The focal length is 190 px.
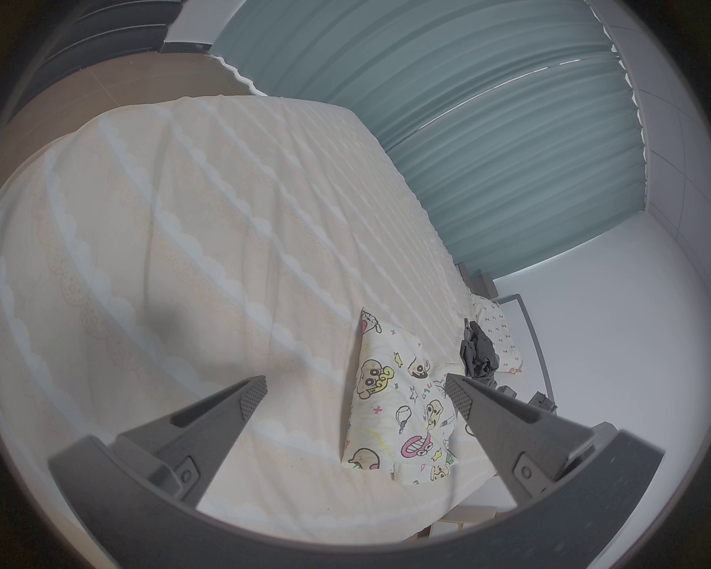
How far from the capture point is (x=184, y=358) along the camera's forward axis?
10.0 cm

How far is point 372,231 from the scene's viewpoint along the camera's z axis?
0.415 m

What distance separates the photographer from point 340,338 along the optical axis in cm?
23.0

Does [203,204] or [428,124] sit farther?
[428,124]

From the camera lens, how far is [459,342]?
67.6cm

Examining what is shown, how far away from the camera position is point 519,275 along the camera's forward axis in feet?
5.325

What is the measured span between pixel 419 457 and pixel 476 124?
5.411ft

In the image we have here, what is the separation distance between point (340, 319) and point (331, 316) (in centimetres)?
1.4

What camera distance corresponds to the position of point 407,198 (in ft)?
3.001

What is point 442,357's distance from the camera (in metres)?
0.492

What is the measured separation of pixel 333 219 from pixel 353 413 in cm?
28.2

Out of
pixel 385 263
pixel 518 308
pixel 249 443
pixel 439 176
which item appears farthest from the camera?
pixel 518 308

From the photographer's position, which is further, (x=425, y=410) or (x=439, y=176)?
(x=439, y=176)

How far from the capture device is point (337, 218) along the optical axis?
1.053 feet

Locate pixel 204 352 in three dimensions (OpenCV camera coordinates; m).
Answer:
(-0.109, 0.049, 0.113)

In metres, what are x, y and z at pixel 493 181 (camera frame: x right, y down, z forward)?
(1.059, -0.787, 1.149)

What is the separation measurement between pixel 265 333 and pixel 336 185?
1.077 ft

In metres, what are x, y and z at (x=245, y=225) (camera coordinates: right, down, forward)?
(-0.114, -0.062, 0.180)

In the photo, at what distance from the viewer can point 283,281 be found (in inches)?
7.74

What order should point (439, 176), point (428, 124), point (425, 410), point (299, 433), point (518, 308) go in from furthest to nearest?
1. point (518, 308)
2. point (439, 176)
3. point (428, 124)
4. point (425, 410)
5. point (299, 433)

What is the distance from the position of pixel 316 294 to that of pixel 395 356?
0.126 meters

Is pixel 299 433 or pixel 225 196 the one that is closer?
pixel 299 433

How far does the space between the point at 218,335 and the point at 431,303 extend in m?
0.566
